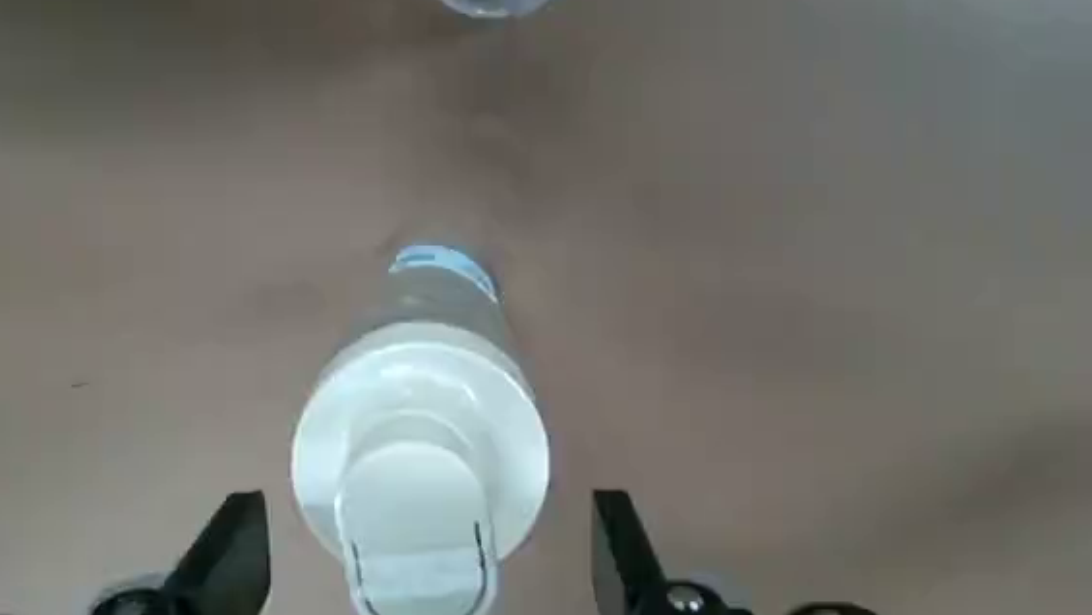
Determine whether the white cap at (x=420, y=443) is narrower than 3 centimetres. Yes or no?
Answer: no
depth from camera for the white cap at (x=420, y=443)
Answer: Its depth is about 5.5 inches.
